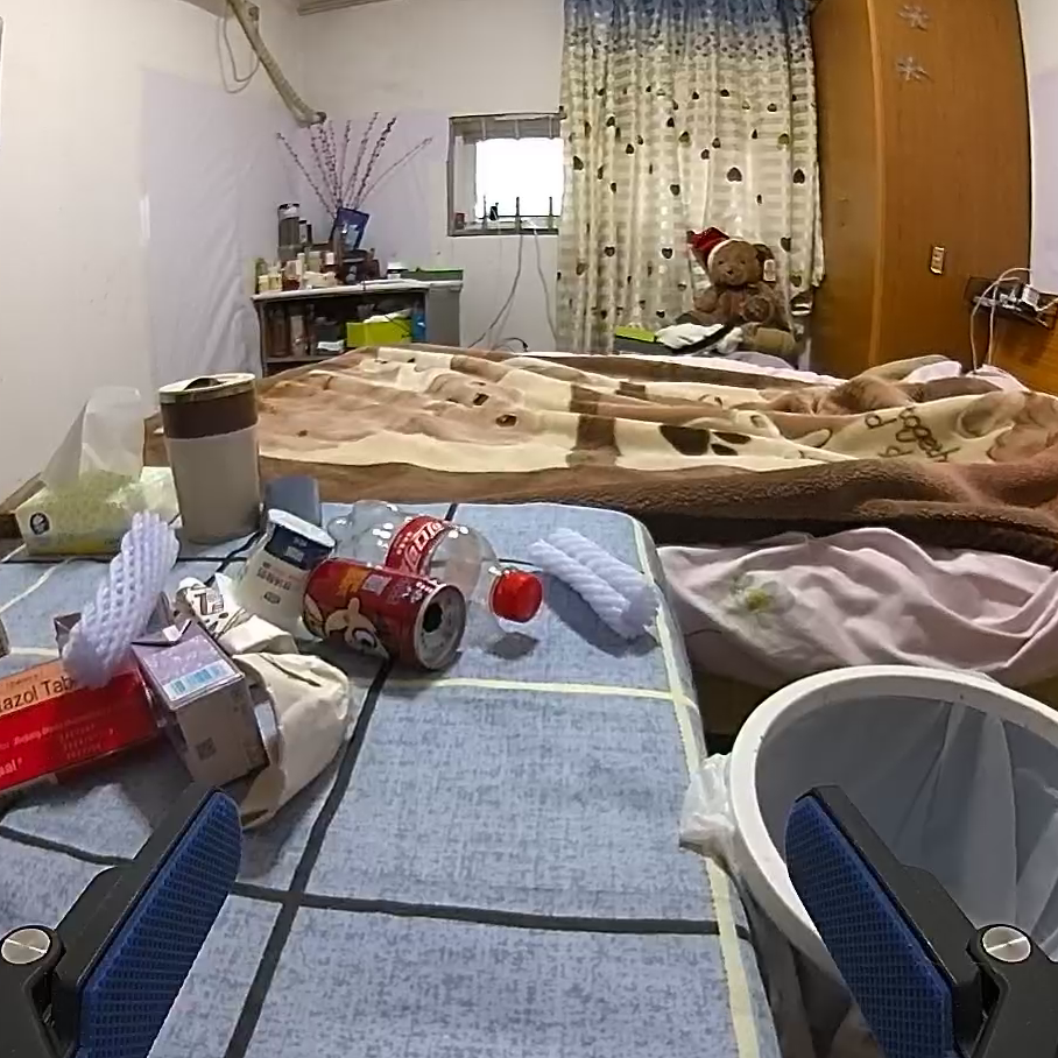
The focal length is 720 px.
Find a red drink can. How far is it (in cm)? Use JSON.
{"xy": [371, 609], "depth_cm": 38.3}
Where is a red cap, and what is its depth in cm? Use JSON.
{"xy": [513, 593], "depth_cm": 40.7}
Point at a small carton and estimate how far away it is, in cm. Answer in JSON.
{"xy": [34, 725], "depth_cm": 29.4}
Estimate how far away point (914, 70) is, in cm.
143.2
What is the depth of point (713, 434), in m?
1.037
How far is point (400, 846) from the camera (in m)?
0.276
